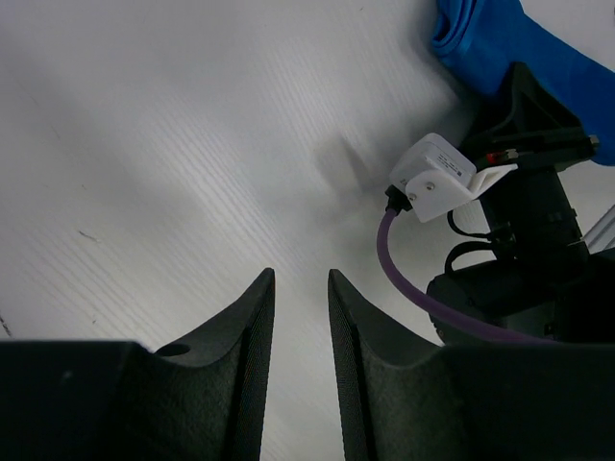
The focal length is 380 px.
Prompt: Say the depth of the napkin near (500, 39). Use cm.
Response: About 30.7cm.

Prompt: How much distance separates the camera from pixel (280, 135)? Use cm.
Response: About 26.2cm.

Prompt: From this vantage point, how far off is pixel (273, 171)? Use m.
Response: About 0.266m.

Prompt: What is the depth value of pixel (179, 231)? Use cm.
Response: About 24.6cm.

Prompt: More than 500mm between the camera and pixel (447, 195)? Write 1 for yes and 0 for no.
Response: 0

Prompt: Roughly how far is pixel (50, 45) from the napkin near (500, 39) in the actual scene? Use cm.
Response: About 31.9cm.

